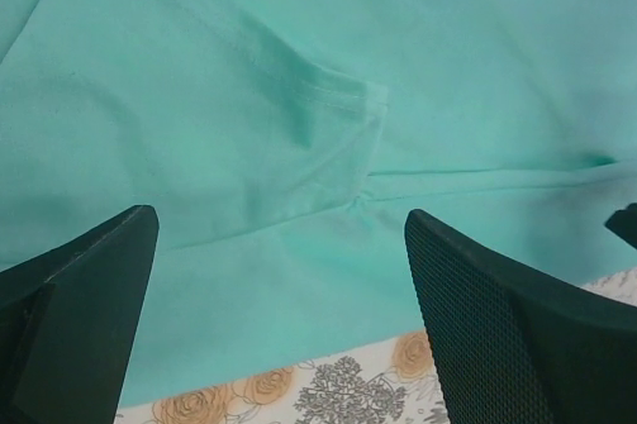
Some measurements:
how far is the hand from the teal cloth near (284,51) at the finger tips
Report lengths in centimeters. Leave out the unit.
10.8
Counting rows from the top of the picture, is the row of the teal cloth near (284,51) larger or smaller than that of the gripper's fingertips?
smaller
